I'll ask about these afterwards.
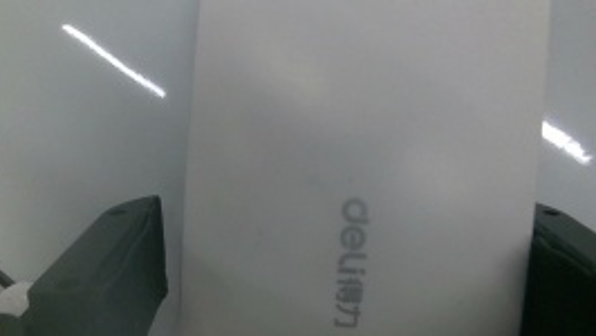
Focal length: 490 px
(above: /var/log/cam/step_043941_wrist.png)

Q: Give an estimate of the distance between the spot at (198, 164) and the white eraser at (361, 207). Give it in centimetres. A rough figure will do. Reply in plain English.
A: Roughly 3 cm.
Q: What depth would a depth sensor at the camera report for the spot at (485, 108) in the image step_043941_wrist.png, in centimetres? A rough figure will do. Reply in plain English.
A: Maybe 8 cm.
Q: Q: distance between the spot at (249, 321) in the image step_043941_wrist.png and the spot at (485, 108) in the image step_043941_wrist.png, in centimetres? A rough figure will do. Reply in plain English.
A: About 5 cm, straight-line.
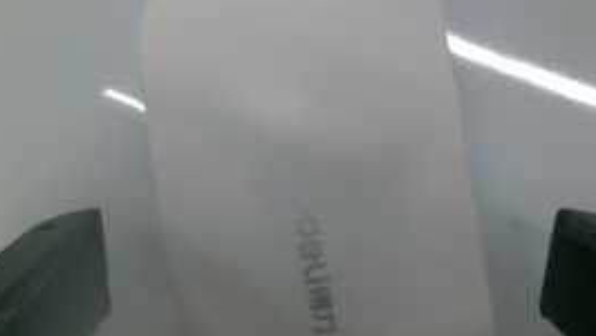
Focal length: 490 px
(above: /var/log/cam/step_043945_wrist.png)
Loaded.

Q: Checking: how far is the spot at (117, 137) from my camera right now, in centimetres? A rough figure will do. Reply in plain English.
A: The depth is 13 cm.
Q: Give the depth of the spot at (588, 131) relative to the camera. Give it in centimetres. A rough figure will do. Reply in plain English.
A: 11 cm, roughly.
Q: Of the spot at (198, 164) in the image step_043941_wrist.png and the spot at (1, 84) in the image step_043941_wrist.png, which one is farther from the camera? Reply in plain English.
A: I think the spot at (1, 84) in the image step_043941_wrist.png.
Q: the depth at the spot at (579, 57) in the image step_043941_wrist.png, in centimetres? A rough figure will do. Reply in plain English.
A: Estimated at 11 cm.
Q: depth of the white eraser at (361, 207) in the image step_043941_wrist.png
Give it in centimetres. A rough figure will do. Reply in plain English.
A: Looks like 8 cm.
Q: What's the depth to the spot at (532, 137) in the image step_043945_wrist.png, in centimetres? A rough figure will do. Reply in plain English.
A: The depth is 11 cm.
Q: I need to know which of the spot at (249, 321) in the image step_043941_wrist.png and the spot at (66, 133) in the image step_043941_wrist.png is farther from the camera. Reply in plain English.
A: It would be the spot at (66, 133) in the image step_043941_wrist.png.
